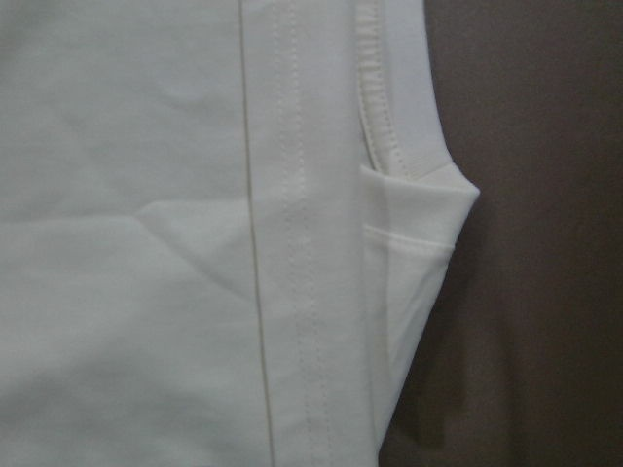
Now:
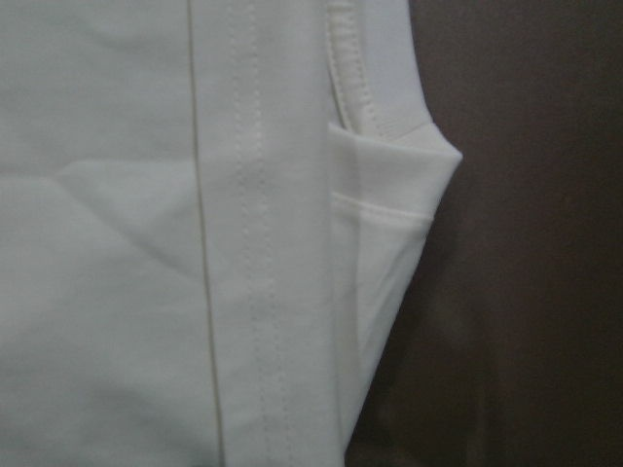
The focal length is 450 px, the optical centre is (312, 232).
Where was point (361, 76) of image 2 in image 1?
[389, 125]
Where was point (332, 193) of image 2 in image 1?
[364, 225]
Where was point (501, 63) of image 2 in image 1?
[515, 108]
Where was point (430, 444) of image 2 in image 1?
[455, 448]
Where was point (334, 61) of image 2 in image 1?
[365, 113]
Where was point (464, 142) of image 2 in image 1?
[483, 179]
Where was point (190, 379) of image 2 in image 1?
[245, 385]
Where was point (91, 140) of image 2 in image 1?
[165, 186]
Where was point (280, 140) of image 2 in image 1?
[320, 182]
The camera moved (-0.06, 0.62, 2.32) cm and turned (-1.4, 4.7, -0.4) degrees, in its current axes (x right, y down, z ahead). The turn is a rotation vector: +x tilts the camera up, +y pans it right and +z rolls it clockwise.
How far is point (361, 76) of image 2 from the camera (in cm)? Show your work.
In image 1: (389, 125)
Lens distortion: small
Corrected for the turn = (389, 125) rotated by (1.4, -4.7, 0.4) degrees = (353, 115)
Shift in y = 115 - 76 = 39 px
Pixels from centre = 115 - 232 = -117 px
Depth = (focal length * move down - pixels from centre * move ahead) / shift = (450 * 0.62 - (-117) * 2.32) / 39 = (279 - (-271.44)) / 39 = 550.44 / 39 = 14.1 cm
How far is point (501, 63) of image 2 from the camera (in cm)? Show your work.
In image 1: (515, 108)
Lens distortion: small
Corrected for the turn = (515, 108) rotated by (1.4, -4.7, 0.4) degrees = (474, 102)
Shift in y = 102 - 63 = 39 px
Pixels from centre = 102 - 232 = -130 px
Depth = (focal length * move down - pixels from centre * move ahead) / shift = (450 * 0.62 - (-130) * 2.32) / 39 = (279 - (-301.6)) / 39 = 580.6 / 39 = 14.9 cm
